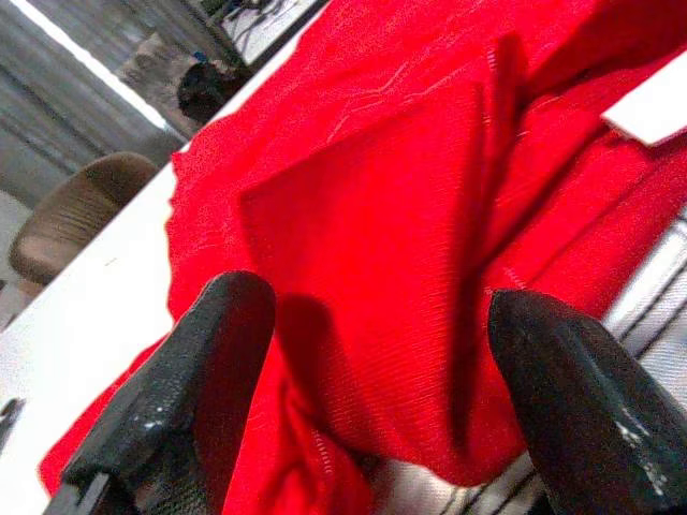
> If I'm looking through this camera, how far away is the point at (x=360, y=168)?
114 mm
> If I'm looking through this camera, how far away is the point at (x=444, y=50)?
237 mm
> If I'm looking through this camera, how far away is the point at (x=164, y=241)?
393 mm
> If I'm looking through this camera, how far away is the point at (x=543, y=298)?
88 mm
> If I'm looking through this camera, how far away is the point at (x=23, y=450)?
329 mm
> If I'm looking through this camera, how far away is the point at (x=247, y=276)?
96 mm
